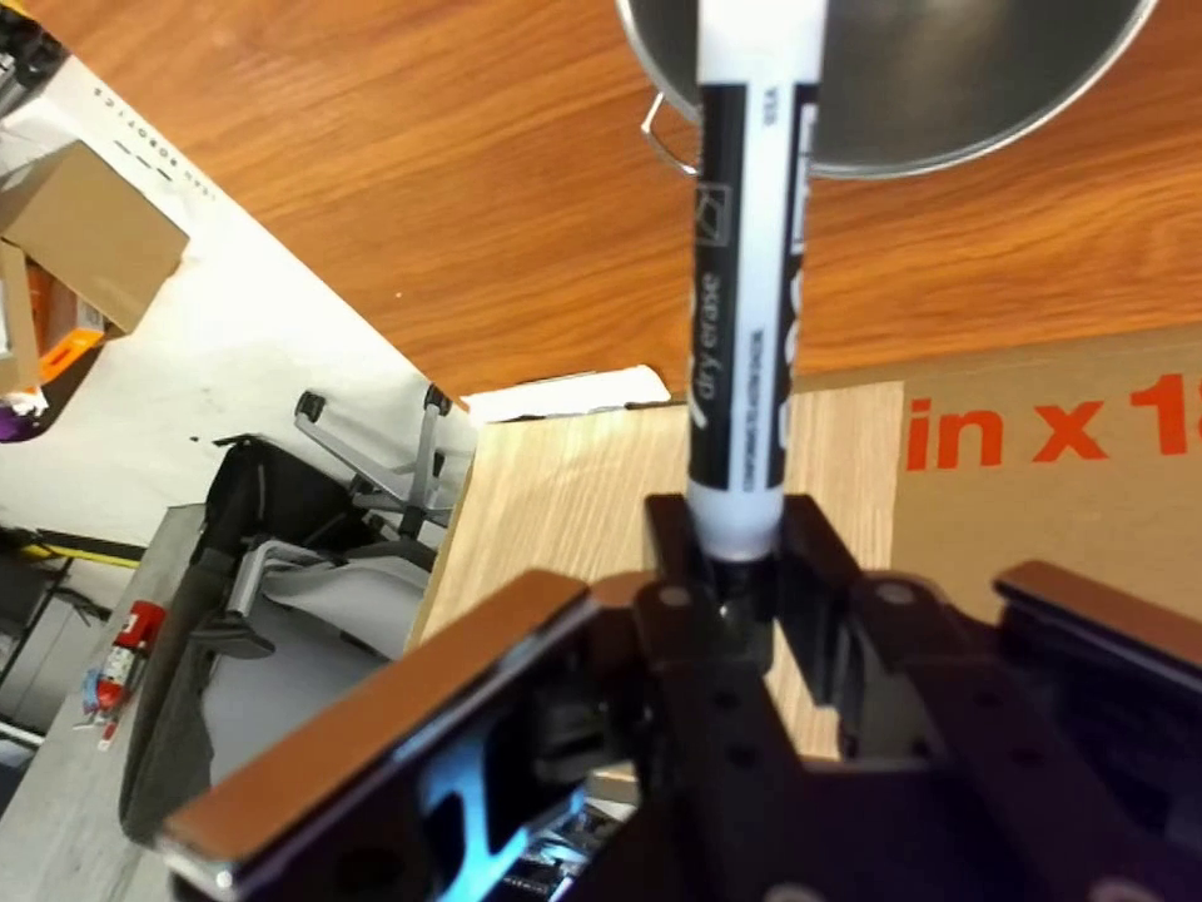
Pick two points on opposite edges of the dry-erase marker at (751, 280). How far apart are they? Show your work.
Physical size ~ 1.6 cm
Opposite edges: (694, 279), (799, 282)
Size in pixels = sqrt((799 - 694)**2 + (282 - 279)**2) = 105 px
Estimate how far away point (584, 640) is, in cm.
12.4
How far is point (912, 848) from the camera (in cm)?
8.4
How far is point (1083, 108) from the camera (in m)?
0.251
